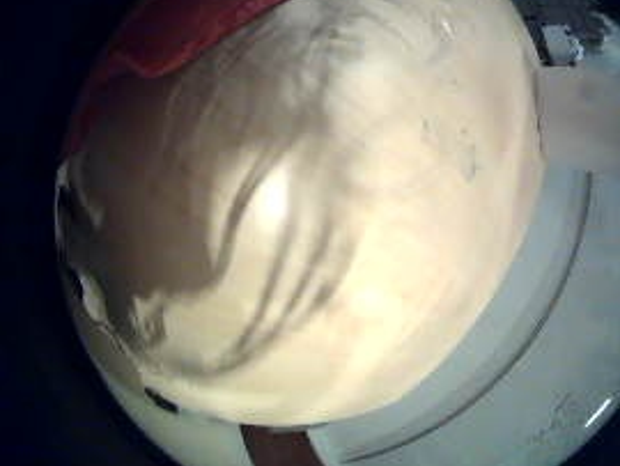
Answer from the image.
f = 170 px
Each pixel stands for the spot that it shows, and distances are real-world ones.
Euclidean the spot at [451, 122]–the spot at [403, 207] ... 2 inches
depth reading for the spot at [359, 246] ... 3 inches
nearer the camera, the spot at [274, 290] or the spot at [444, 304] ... The spot at [274, 290]
